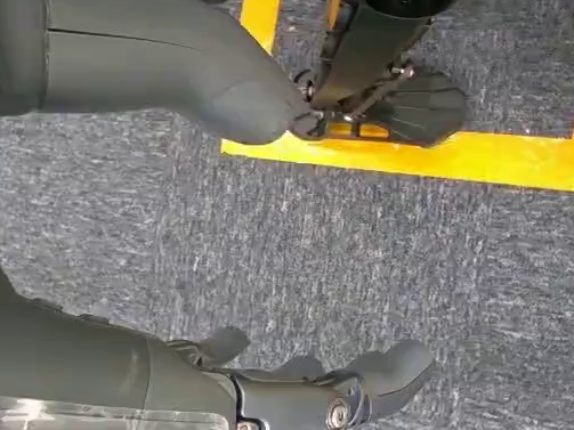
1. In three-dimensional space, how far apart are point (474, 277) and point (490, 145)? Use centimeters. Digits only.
17.4
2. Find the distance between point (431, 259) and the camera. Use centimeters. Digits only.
65.9
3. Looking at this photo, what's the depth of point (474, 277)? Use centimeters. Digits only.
63.6
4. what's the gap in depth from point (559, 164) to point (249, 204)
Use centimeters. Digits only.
16.7
